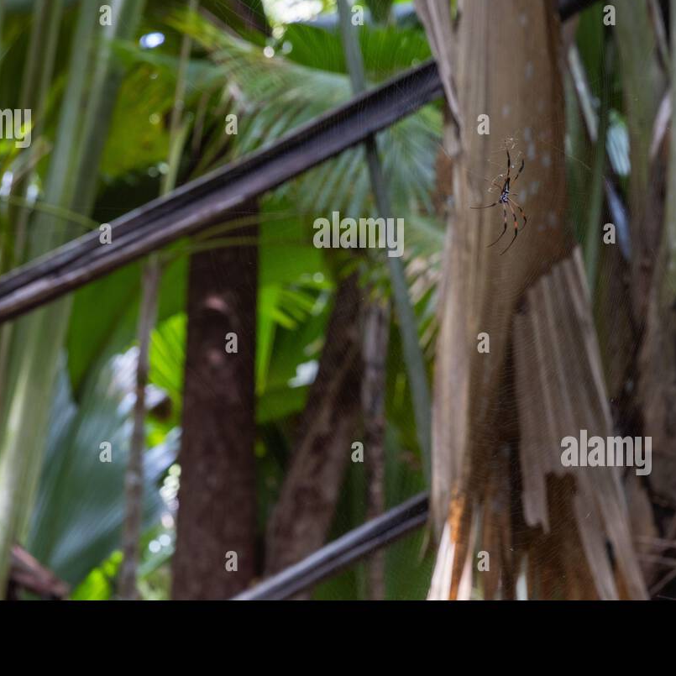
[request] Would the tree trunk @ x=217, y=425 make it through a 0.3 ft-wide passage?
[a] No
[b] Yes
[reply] [a]
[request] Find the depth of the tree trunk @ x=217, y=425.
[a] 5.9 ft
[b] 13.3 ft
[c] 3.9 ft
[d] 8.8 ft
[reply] [b]
